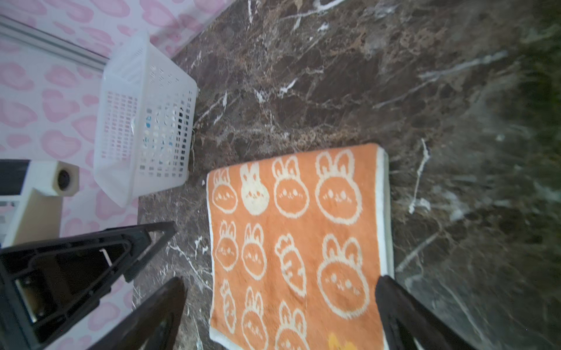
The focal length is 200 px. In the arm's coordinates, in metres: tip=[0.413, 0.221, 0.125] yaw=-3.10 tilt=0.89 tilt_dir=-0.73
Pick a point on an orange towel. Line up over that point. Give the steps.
Orange towel: pixel (299, 210)
Where the gripper would land: (357, 245)
Error right in the image ≈ -0.061 m
Error up in the image ≈ 0.027 m
Image right, in the arm's axes = (cos(yaw), sin(yaw)) = (cos(-3.10), sin(-3.10)) = (-0.999, -0.042)
Image up, in the arm's axes = (-sin(yaw), cos(yaw)) = (0.042, -0.999)
Move = error right * image right + error up * image up = -0.061 * (-0.999, -0.042) + 0.027 * (0.042, -0.999) = (0.062, -0.024) m
New position = tip + move = (0.413, 0.221) + (0.062, -0.024) = (0.475, 0.197) m
Length of the move = sqrt(0.062^2 + (-0.024)^2) = 0.066 m
Lined up before the move (within 0.02 m)? 0.066 >= 0.02, so no
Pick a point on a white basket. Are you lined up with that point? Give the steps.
White basket: pixel (149, 91)
Where the gripper would land: (357, 245)
Error right in the image ≈ -0.267 m
Error up in the image ≈ 0.191 m
Image right, in the arm's axes = (cos(yaw), sin(yaw)) = (cos(-3.10), sin(-3.10)) = (-0.999, -0.042)
Image up, in the arm's axes = (-sin(yaw), cos(yaw)) = (0.042, -0.999)
Move = error right * image right + error up * image up = -0.267 * (-0.999, -0.042) + 0.191 * (0.042, -0.999) = (0.275, -0.180) m
New position = tip + move = (0.413, 0.221) + (0.275, -0.180) = (0.688, 0.041) m
Length of the move = sqrt(0.275^2 + (-0.180)^2) = 0.329 m
Lined up (within 0.02 m)? 0.329 >= 0.02, so no
